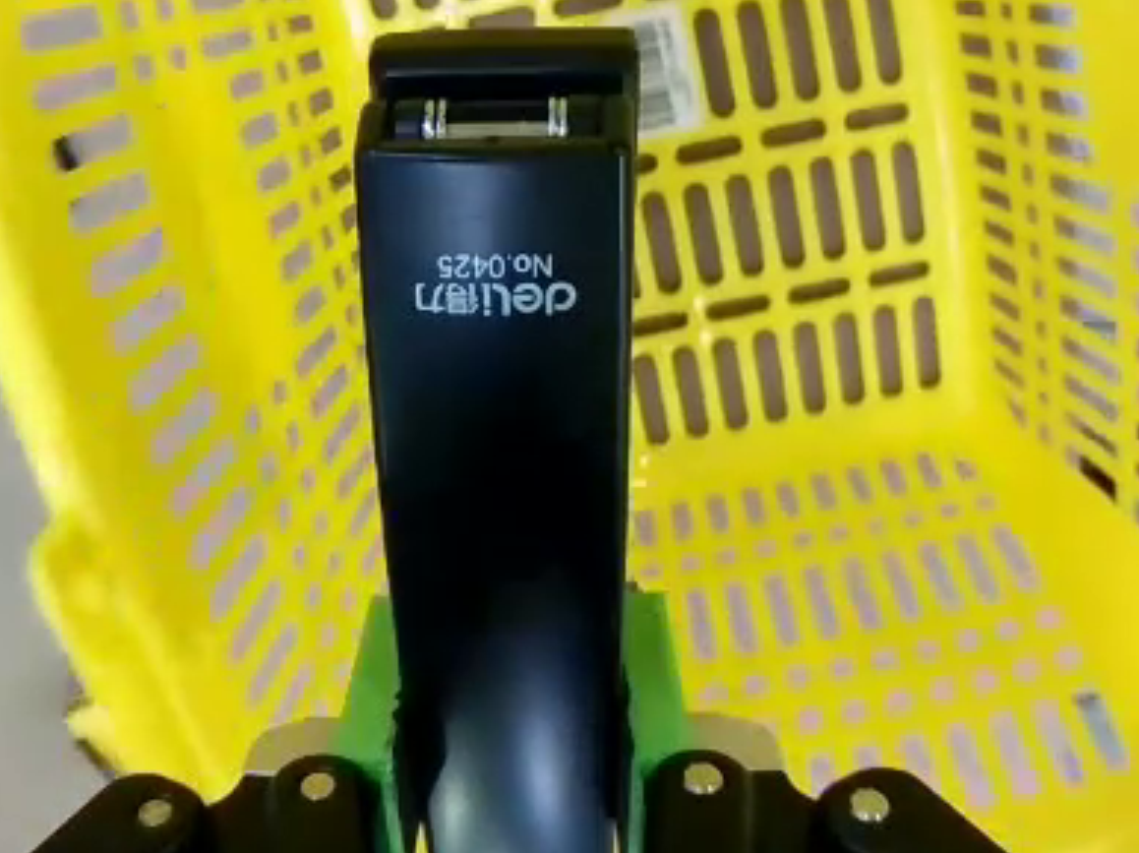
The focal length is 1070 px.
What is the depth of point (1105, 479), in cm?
27.2
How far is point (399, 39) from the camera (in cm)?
10.9
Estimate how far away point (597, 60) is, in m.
0.106
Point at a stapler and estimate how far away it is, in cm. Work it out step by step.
Pixel: (500, 473)
Edge pixels: (376, 464), (629, 464)
Size in the image = 629 − 376 = 253 px
Physical size ≈ 2.5 cm
Depth = focal length × physical size ÷ size in the image = 1070 × 2.5 ÷ 253 = 10.6 cm
